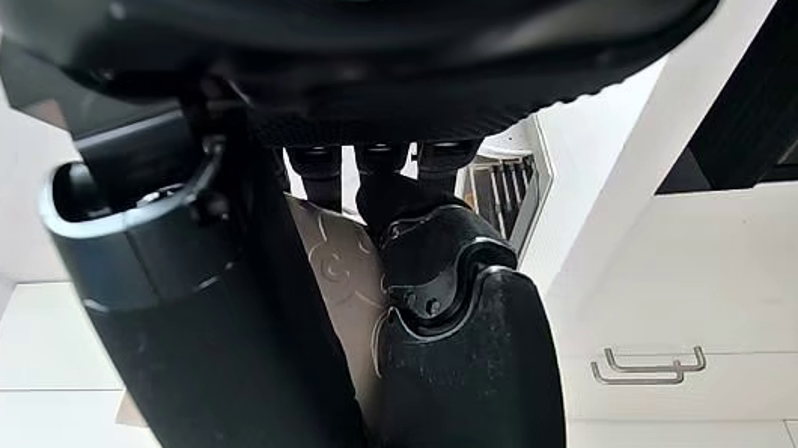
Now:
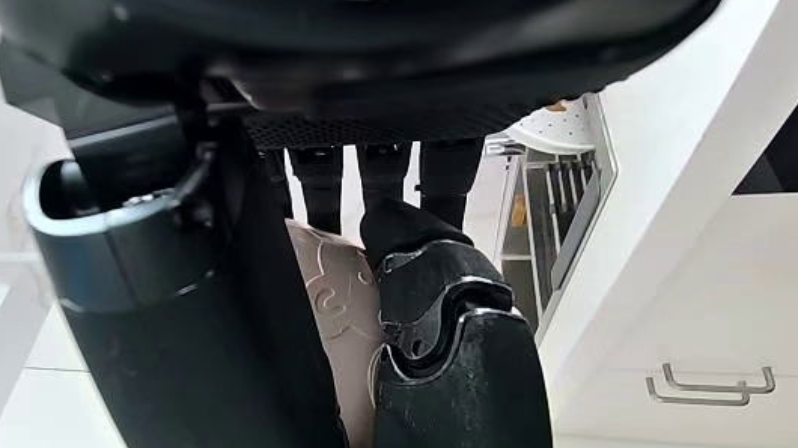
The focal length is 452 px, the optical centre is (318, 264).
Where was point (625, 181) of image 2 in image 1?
[560, 183]
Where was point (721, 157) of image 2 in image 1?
[642, 162]
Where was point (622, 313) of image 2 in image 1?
[565, 305]
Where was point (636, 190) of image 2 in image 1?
[570, 192]
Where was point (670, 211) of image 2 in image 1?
[601, 211]
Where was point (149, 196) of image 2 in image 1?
moved
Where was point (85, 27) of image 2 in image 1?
on the gripper
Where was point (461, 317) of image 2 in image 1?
moved
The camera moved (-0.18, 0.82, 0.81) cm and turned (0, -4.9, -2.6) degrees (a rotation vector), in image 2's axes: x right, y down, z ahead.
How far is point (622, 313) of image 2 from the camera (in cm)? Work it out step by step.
Same point in image 1: (565, 305)
Lens distortion: small
Corrected for the turn = (565, 305) rotated by (0, 4.9, 2.6) degrees = (615, 320)
Disparity in x = 615 − 622 = -7 px, too small to triangulate
Depth ≈ 46.1 cm
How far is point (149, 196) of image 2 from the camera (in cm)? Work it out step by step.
Same point in image 1: it moved, so can't triangulate
Depth ≈ 5.8 cm
